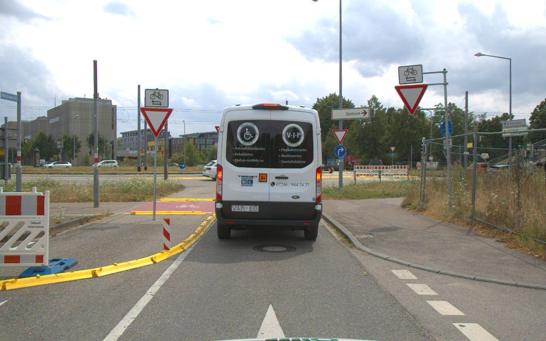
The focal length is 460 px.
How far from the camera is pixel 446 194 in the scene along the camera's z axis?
12.7 m

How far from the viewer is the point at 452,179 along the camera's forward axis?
12.7 metres

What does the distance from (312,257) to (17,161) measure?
11506mm

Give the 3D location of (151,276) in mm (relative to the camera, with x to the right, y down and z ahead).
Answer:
(-1884, 1545, 6870)

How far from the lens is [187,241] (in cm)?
832

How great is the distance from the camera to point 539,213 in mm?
8212

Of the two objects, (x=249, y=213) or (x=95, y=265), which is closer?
(x=95, y=265)

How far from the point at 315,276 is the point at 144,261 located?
253 cm

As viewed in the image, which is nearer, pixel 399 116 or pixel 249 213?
pixel 249 213

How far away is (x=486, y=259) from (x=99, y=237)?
703 centimetres

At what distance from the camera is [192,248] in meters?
8.04

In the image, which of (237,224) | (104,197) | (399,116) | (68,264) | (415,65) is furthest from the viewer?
(399,116)

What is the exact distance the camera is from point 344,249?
8134mm

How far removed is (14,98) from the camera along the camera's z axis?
14.7 m

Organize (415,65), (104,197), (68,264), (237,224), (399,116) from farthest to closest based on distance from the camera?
(399,116)
(104,197)
(415,65)
(237,224)
(68,264)

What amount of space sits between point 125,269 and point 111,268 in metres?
0.21

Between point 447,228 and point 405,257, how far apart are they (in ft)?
9.01

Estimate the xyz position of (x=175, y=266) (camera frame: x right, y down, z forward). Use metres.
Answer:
(-1.50, 1.39, 6.76)

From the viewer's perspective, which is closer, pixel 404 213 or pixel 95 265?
pixel 95 265

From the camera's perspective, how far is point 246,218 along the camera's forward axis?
793cm

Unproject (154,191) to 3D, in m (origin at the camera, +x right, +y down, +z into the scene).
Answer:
(-5.10, 0.93, 19.09)

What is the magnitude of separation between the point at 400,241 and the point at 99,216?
25.6ft

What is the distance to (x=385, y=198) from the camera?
19580 mm
